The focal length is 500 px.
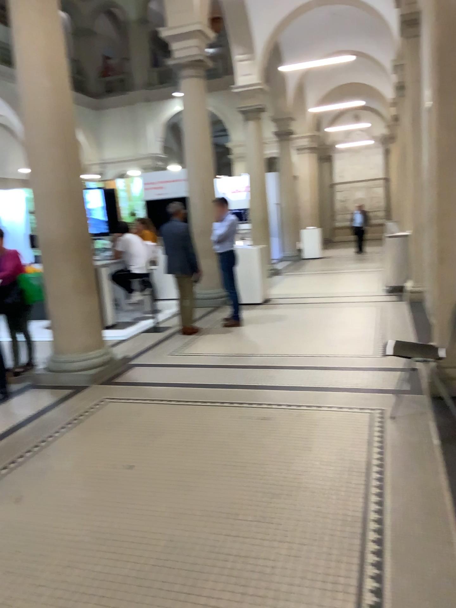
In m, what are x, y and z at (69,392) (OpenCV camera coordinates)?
(-1.49, 0.84, 4.70)

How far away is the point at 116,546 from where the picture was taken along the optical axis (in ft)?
7.91

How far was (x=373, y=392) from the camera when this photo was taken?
4164mm

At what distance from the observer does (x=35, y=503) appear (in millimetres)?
2848

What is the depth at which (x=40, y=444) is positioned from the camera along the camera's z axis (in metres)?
3.62

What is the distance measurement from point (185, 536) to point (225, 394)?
201 cm

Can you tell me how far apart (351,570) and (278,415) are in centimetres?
174

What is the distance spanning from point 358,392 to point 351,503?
1.70m

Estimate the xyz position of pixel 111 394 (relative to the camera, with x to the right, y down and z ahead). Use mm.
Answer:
(-1062, 834, 4555)

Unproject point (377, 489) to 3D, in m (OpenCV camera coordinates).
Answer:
(0.80, 1.00, 2.70)

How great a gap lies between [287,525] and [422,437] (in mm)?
1276

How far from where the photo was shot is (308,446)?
10.7 ft

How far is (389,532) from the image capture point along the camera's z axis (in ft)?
7.68

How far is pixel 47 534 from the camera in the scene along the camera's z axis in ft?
8.37

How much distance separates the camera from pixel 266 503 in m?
2.65

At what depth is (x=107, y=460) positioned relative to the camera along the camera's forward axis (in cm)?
329

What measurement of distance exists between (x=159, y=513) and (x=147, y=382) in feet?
7.39
